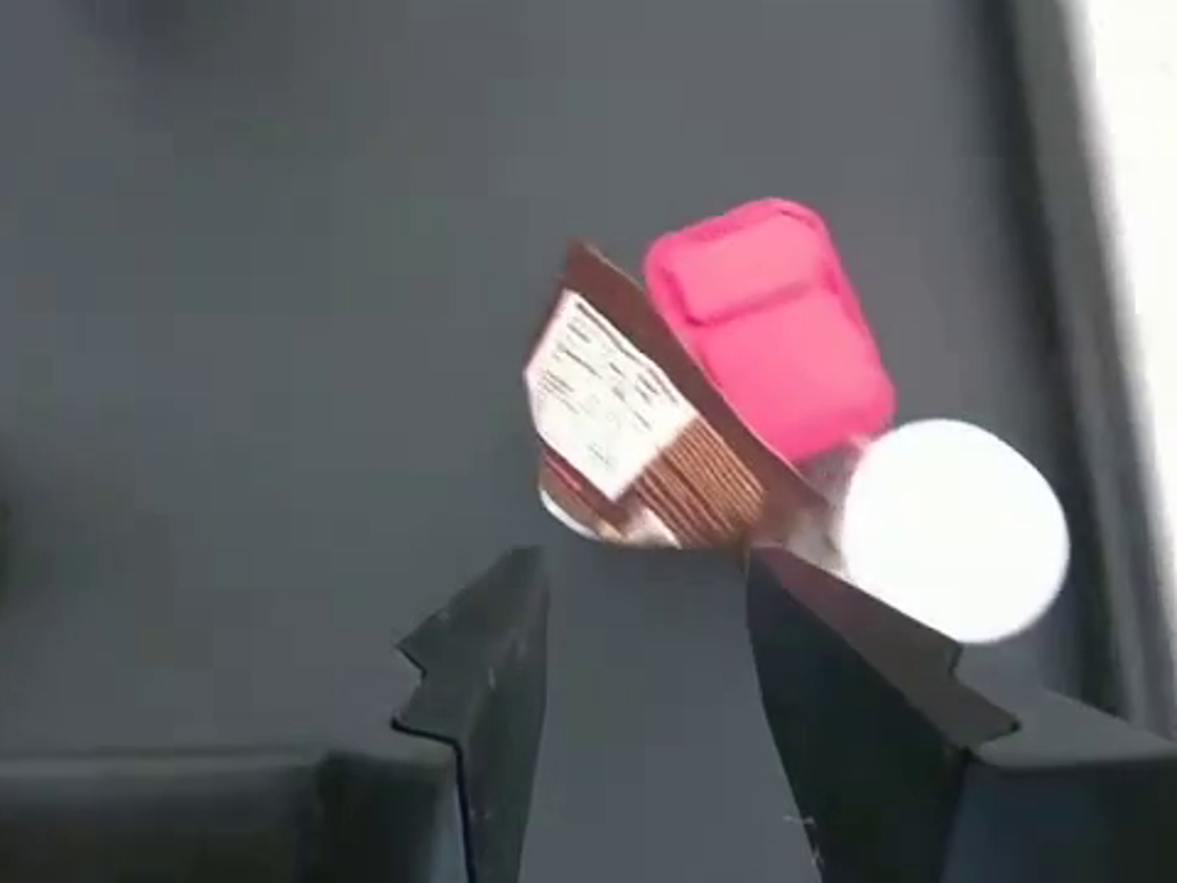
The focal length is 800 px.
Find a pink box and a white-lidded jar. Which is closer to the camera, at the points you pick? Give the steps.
Pink box: pixel (768, 310), depth ≈ 20.2 cm
White-lidded jar: pixel (955, 531), depth ≈ 17.4 cm
Comparison: 17.4 < 20.2
Closer to the camera: white-lidded jar
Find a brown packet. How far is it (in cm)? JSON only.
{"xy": [626, 442], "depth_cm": 20.2}
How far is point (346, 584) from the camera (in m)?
0.273
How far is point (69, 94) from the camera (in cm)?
29.7
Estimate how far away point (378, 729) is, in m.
0.061
